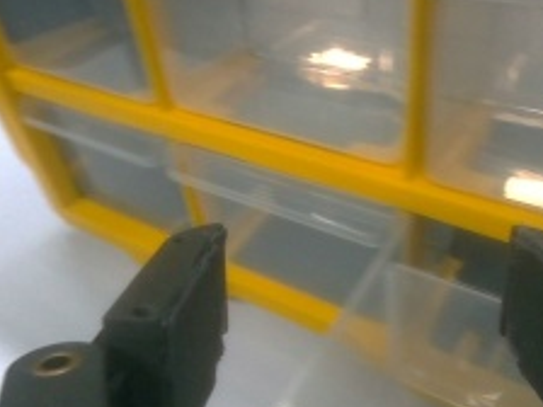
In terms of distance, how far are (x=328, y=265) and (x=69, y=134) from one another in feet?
0.523

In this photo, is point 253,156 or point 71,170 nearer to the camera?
point 253,156

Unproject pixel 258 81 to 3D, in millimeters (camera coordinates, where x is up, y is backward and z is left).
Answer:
(48, -210, 5)

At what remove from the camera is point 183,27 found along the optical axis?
0.709 feet

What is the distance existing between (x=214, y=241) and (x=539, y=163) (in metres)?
0.111

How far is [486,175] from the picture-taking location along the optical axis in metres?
0.167

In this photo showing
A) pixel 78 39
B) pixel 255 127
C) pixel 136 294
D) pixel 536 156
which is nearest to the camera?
pixel 136 294

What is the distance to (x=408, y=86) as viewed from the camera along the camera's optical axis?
6.46 inches

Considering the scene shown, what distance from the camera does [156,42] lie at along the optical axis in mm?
229

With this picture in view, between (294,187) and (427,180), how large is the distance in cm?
5.8

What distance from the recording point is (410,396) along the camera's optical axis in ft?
0.803

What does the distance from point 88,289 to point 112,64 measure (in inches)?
5.82

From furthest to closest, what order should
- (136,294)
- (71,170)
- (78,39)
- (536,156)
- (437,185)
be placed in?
(71,170), (78,39), (437,185), (536,156), (136,294)

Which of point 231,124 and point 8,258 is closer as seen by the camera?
point 231,124

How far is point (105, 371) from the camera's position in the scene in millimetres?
71

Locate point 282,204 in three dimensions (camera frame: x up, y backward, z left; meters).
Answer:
(-0.001, -0.222, -0.005)

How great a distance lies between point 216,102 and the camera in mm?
230

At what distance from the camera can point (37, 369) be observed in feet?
0.217

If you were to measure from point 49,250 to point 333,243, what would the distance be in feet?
0.719

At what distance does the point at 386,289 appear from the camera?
0.186 metres

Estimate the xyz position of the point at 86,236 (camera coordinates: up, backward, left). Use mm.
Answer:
(-23, -375, 127)

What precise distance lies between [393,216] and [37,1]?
0.197 m

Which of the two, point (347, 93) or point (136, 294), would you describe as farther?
point (347, 93)
